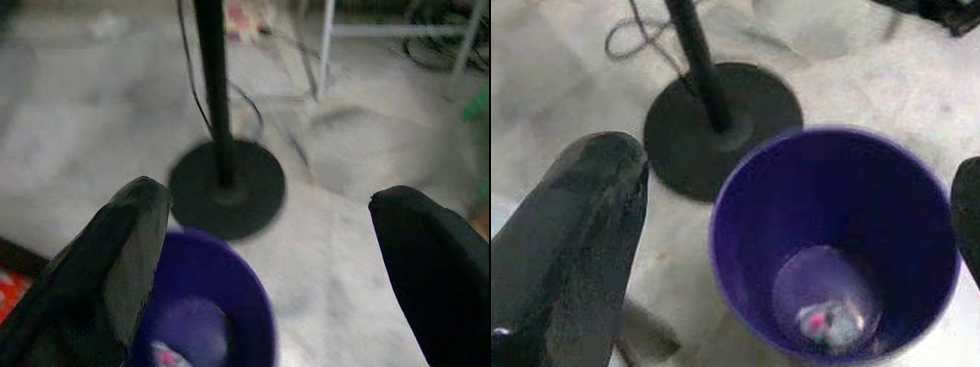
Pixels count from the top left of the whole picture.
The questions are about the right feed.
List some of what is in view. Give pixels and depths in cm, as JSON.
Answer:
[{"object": "bin", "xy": [835, 245], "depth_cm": 87.2}]

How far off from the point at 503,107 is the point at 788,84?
540 millimetres

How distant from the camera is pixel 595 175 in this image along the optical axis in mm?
82

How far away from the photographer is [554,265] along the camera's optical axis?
0.215 feet

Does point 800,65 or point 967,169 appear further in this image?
point 800,65

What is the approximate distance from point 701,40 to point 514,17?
1.930ft

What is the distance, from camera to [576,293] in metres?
0.070

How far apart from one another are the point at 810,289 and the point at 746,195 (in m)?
0.244

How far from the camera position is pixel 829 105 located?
39.29 inches

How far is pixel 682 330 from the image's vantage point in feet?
2.897

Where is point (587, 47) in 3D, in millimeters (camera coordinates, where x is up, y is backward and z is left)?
(271, -1114, 293)

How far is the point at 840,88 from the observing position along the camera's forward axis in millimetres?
1009

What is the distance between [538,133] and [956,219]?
102.2cm

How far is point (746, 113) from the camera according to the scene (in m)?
0.980

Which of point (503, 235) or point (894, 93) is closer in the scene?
point (503, 235)

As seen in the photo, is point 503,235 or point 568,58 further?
point 568,58

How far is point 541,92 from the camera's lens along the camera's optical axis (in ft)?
3.544

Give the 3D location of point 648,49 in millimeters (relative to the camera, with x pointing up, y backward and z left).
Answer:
(265, -1094, 170)
